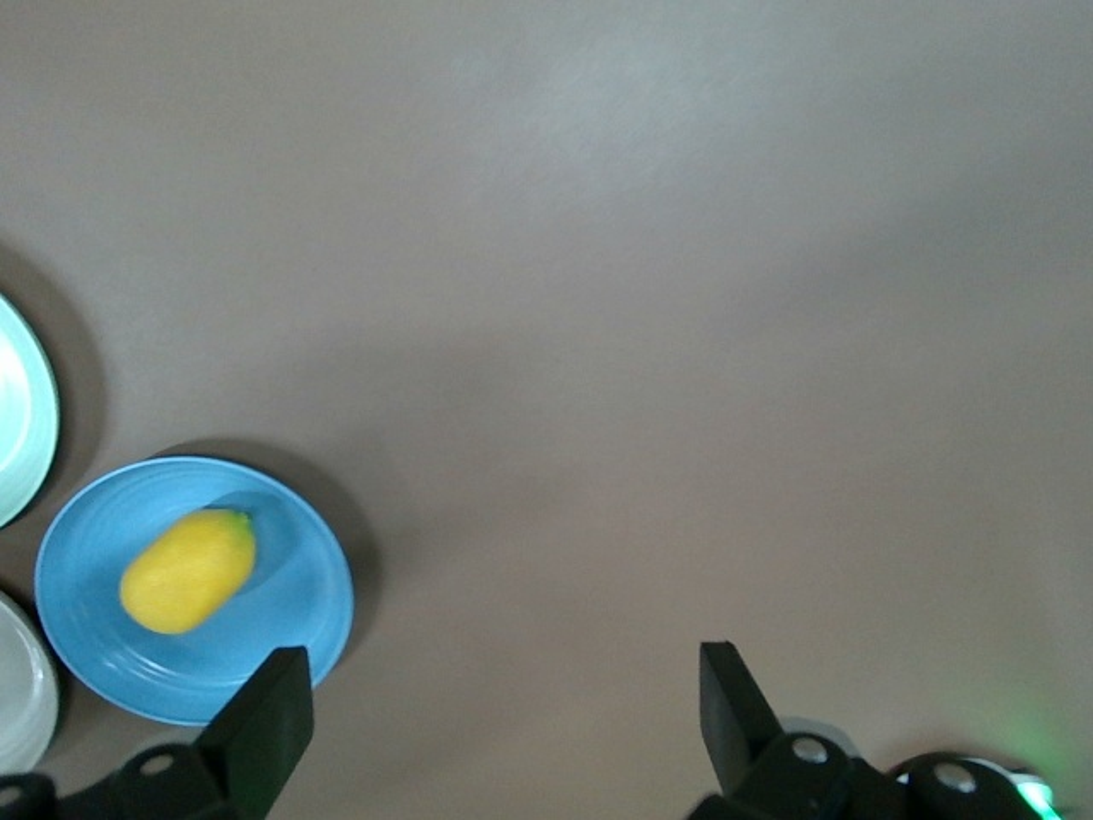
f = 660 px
Would you say the lemon is wider than 2cm?
[A] No
[B] Yes
-> [B] Yes
Quick check: how far is the lemon seen at (188,573) from the mint-green plate seen at (28,388)?
[A] 10.1cm
[B] 14.9cm
[C] 22.1cm
[D] 32.8cm
-> [B] 14.9cm
Estimate the camera's range to the mint-green plate.
[A] 81.3cm
[B] 39.4cm
-> [B] 39.4cm
How far away from the viewer does the lemon sit?
[A] 18.1cm
[B] 38.5cm
[C] 82.2cm
-> [B] 38.5cm
